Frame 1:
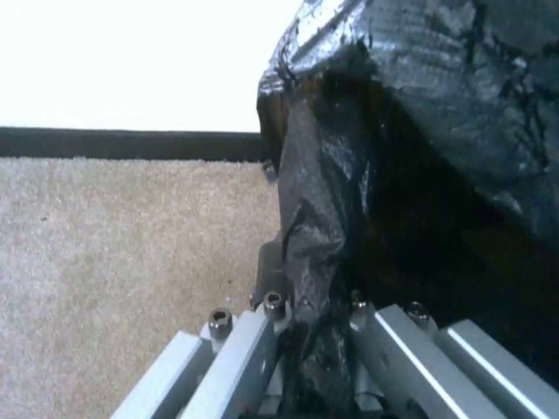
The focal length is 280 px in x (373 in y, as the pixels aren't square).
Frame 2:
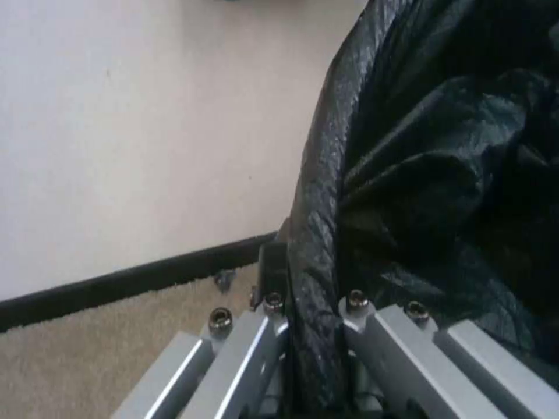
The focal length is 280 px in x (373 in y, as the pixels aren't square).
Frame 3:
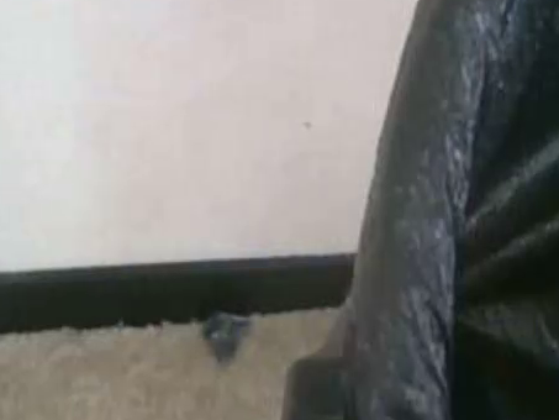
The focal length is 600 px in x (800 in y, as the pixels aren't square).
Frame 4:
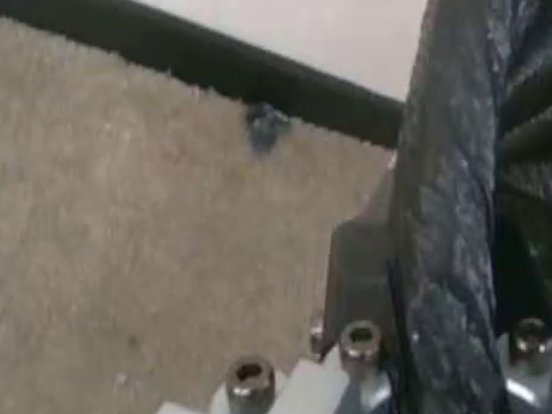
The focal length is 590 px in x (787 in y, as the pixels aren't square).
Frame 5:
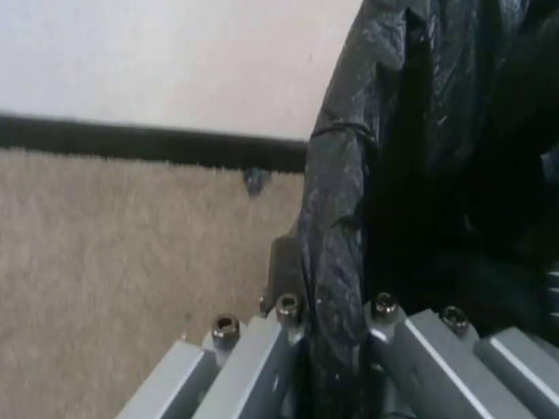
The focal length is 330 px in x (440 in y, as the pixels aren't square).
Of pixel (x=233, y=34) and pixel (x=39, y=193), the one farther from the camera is pixel (x=39, y=193).
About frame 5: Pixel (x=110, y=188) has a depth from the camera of 20.4in.
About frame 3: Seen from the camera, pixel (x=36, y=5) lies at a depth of 16.6in.
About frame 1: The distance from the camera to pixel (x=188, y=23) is 15.9in.
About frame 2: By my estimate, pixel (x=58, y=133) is 15.1in from the camera.
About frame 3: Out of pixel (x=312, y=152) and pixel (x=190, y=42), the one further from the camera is pixel (x=312, y=152).
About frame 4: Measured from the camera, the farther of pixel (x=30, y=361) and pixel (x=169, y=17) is pixel (x=169, y=17).
